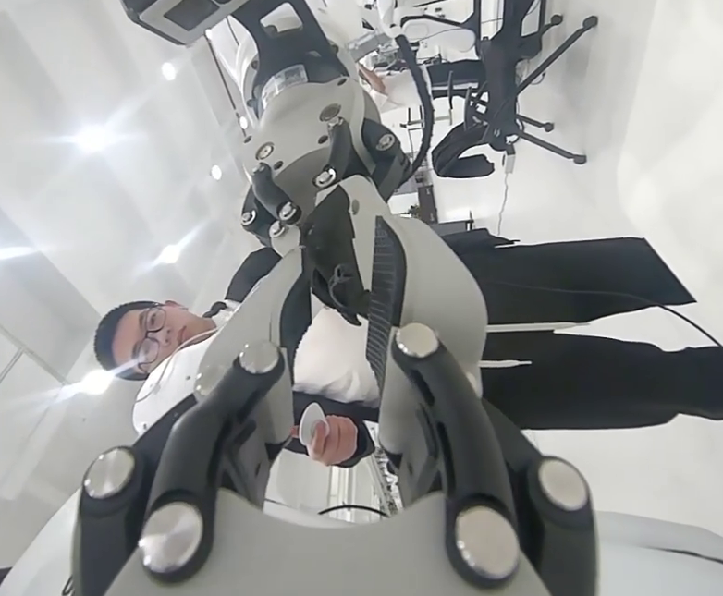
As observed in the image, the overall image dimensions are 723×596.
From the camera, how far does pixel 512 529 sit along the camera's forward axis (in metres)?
0.07

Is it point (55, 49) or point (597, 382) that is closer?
point (597, 382)

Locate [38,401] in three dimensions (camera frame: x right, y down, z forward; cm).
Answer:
(-342.4, 106.7, 427.7)

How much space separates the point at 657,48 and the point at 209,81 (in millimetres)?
7116

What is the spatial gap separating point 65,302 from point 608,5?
5354 mm

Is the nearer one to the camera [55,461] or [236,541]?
[236,541]

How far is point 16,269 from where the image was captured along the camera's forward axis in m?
4.03

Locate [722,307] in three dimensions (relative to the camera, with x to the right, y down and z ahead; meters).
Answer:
(0.298, 0.004, 0.369)

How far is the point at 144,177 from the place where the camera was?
16.631ft

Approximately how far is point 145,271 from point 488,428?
19.231ft

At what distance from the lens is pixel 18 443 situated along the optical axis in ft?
13.60

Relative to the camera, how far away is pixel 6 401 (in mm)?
4028

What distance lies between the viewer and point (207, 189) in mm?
6142

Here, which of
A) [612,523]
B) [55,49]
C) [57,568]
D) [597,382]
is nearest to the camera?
[57,568]

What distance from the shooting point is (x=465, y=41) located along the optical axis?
2703 millimetres

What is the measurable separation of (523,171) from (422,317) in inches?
134.14

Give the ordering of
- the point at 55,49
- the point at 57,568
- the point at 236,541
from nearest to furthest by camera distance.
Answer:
the point at 236,541 < the point at 57,568 < the point at 55,49

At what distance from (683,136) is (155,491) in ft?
1.57

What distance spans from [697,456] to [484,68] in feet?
7.32

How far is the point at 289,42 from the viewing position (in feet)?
0.67

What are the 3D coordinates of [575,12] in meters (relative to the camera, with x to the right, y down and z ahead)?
(1.051, -1.418, 1.942)

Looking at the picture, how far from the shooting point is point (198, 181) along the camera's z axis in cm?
591.6

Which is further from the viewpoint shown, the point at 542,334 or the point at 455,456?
the point at 542,334
